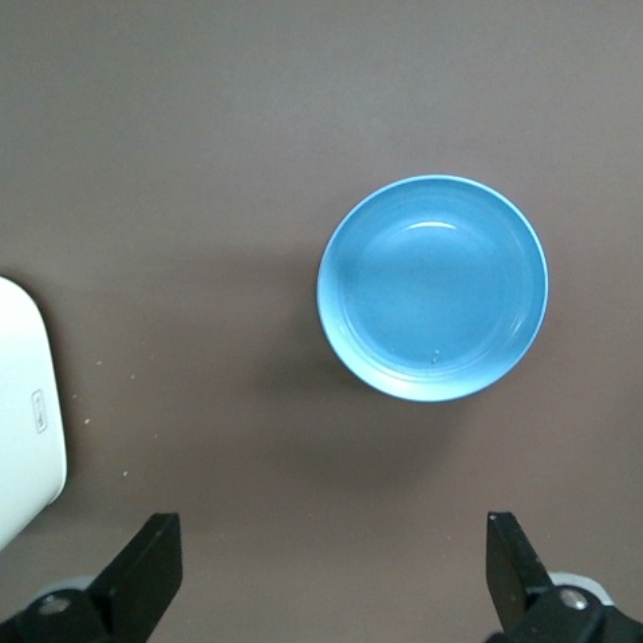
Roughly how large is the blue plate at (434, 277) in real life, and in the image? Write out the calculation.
True size ≈ 19.7 cm
Edges: (318, 288), (547, 288)
Size in pixels = 547 - 318 = 229 px
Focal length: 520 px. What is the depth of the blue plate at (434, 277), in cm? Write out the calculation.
Distance = focal length · true size / size in pixels = 520 · 19.7 / 229 = 44.7 cm
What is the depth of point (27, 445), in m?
0.431
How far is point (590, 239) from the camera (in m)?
0.462
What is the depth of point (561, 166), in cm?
44.4
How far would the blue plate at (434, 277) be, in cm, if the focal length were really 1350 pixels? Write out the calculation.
Distance = focal length · true size / size in pixels = 1350 · 19.7 / 229 = 116.1 cm
